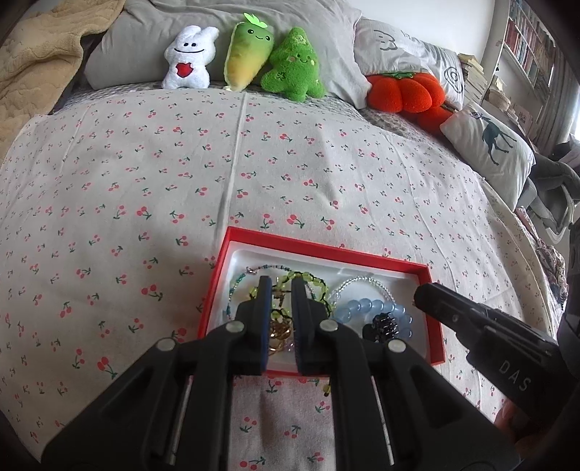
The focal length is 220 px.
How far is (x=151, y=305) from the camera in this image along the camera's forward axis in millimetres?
149

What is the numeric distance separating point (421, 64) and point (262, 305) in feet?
3.415

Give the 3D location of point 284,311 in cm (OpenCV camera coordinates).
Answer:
(0.2, 5.4, 13.8)

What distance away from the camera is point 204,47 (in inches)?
14.45

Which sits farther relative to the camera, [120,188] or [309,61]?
[309,61]

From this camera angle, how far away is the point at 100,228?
0.577 ft

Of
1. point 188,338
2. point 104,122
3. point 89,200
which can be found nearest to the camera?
point 188,338

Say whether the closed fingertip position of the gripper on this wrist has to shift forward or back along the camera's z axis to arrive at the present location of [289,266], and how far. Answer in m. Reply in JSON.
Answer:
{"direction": "forward", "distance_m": 0.034}

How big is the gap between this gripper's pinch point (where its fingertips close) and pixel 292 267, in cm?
3.6

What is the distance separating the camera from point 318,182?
0.286 meters

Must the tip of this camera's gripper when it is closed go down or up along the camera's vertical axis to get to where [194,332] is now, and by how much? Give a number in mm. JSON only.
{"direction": "down", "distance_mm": 45}

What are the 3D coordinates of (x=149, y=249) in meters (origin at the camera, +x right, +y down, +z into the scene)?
(-0.120, 0.019, 0.179)

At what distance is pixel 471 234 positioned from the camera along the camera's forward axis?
32.3 centimetres

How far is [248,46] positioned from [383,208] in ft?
1.467

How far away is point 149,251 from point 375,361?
19.2 centimetres

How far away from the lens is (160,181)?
0.759 ft

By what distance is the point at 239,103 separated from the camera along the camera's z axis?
1.070 feet

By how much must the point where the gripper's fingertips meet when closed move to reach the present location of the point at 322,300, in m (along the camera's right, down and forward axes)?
(0.030, 0.016, 0.021)

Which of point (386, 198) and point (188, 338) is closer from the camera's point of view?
point (188, 338)

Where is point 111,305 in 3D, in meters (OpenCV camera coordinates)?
(-0.138, 0.063, 0.135)

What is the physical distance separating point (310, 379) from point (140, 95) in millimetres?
468

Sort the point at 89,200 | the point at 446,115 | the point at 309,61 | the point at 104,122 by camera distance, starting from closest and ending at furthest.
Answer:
the point at 89,200
the point at 104,122
the point at 309,61
the point at 446,115

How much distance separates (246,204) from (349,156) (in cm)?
19.7

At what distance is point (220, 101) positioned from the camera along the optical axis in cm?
32.0

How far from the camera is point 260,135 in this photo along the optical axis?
0.999 feet

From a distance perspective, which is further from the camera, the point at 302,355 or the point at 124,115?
the point at 124,115

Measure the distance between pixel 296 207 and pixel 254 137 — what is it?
133 mm
